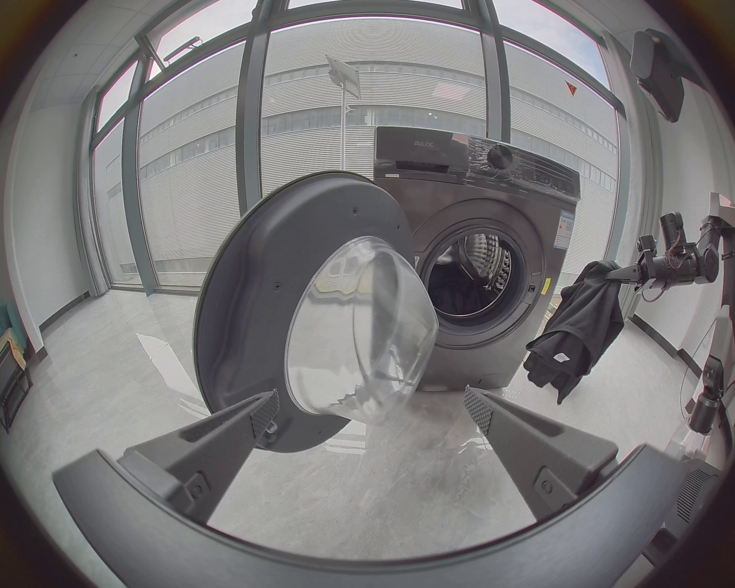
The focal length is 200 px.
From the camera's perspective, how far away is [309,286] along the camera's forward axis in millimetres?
200

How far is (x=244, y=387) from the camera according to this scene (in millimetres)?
155

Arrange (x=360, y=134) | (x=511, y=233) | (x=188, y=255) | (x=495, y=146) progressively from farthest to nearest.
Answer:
(x=188, y=255) > (x=360, y=134) > (x=511, y=233) > (x=495, y=146)

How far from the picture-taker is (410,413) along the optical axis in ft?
2.08

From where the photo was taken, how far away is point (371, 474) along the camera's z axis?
0.44 meters

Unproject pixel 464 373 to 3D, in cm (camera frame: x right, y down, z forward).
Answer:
(35.1, 29.0, 64.8)

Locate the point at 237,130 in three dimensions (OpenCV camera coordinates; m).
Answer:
(-0.757, -0.950, 0.819)

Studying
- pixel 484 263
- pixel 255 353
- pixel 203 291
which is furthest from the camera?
pixel 484 263

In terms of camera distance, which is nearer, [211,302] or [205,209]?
[211,302]

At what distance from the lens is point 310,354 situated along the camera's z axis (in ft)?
0.70

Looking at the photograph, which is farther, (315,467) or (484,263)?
(484,263)

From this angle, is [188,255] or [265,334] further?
[188,255]

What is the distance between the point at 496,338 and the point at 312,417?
1.964ft

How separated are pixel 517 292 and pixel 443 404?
1.564 feet

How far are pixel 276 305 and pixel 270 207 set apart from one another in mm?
88

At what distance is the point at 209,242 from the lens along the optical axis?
1214mm

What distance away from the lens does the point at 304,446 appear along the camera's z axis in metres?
0.25

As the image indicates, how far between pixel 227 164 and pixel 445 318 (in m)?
1.49

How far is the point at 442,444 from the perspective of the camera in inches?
20.39

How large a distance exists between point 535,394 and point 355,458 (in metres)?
0.78

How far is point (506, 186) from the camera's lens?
0.38m

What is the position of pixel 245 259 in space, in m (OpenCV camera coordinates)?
(-0.100, -0.028, 0.147)

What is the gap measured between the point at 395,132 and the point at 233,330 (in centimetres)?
47.7
